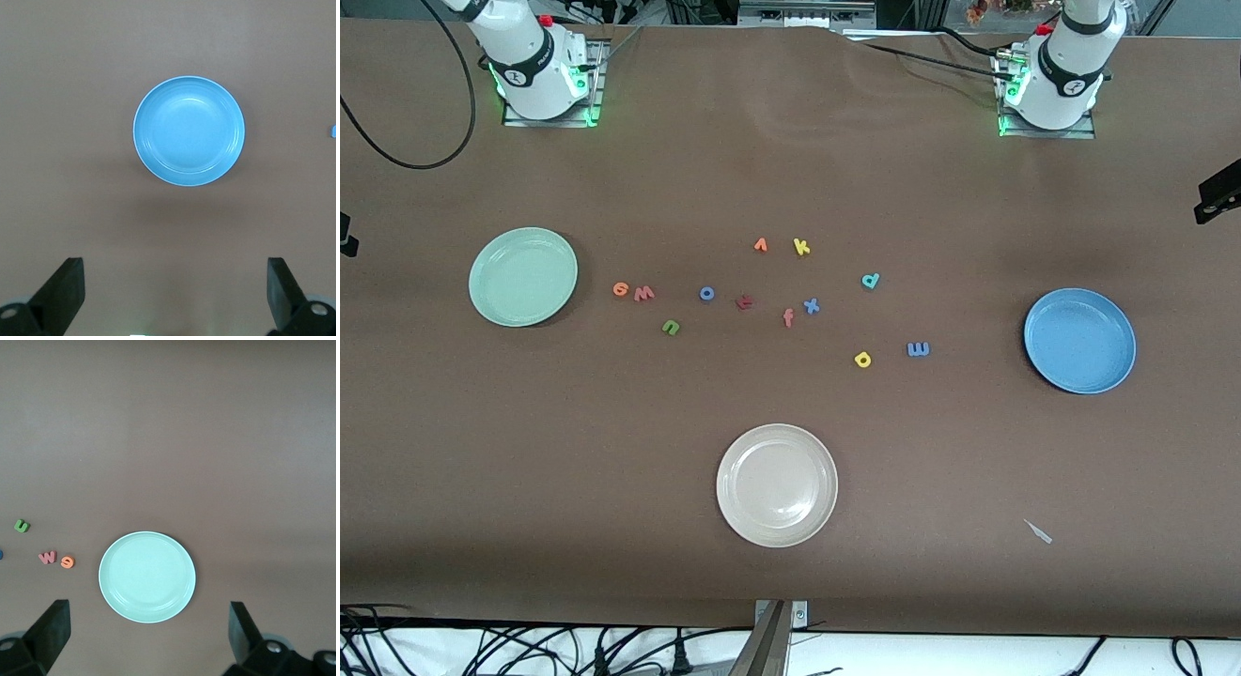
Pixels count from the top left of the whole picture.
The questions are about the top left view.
What is the remaining forward travel for the fingers to reach the blue plate at (188, 131) (mm)? Answer in JSON.
Answer: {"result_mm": 408}
Determine the vertical component, in the gripper camera image, of the blue plate at (188, 131)'s offset from the gripper's pointing line. I need it in mm. Answer in JSON. Positive means down.
Answer: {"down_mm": -54}
